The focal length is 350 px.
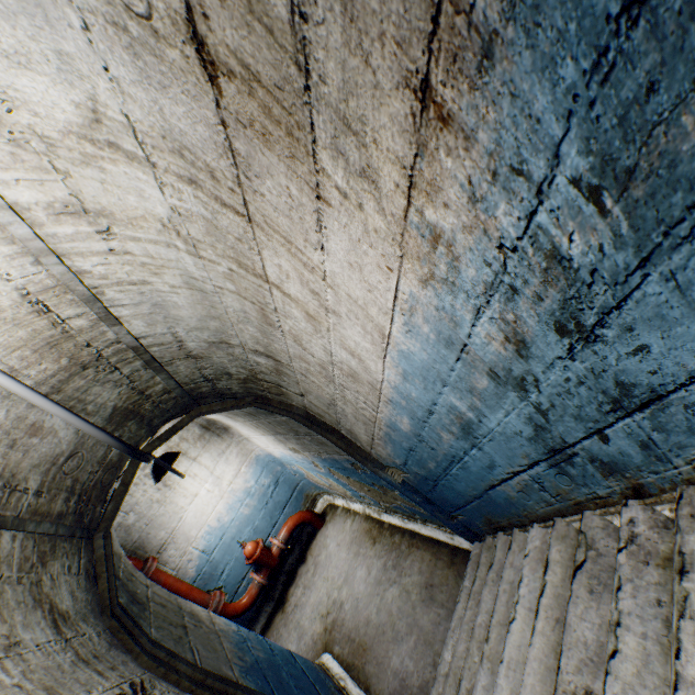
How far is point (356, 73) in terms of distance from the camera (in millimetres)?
706

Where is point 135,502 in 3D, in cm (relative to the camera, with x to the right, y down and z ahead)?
(-283, 207, 469)

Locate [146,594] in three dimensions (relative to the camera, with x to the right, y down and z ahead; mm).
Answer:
(-1602, 1971, 2797)

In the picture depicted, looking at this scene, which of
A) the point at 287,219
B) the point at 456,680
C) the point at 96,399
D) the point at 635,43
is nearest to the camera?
the point at 635,43

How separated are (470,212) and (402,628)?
4.13 m

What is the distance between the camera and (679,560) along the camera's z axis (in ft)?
3.70

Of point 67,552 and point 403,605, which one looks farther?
point 403,605

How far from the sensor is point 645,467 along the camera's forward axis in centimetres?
126

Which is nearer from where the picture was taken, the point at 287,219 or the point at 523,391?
the point at 287,219

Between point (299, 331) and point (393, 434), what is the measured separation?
3.18 feet

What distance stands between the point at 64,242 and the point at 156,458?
1.56m

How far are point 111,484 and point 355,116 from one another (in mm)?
2251

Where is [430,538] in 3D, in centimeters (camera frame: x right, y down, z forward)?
(94, 215, 395)

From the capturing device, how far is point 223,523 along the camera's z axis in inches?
207

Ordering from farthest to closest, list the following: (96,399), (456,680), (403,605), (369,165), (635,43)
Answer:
(403,605)
(456,680)
(96,399)
(369,165)
(635,43)

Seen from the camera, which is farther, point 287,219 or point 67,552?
point 67,552

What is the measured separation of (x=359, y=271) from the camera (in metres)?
1.17

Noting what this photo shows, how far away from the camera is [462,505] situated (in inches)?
107

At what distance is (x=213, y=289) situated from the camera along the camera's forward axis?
1.56 meters

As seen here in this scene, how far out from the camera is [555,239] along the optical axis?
78 centimetres

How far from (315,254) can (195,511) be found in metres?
5.20

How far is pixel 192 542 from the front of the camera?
197 inches

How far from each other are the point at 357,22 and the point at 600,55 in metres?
0.41
